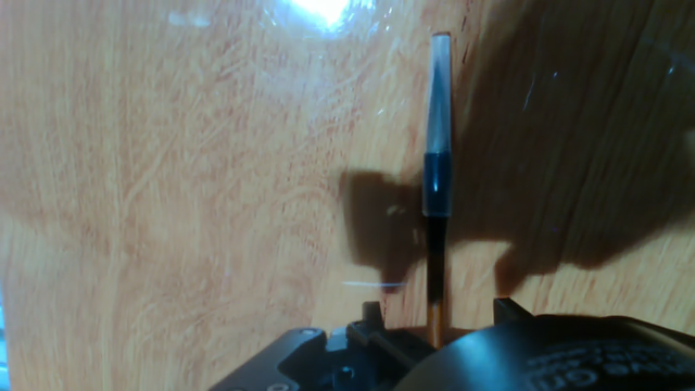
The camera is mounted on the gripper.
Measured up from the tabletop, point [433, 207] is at 25 mm.
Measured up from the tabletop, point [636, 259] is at 0 mm.
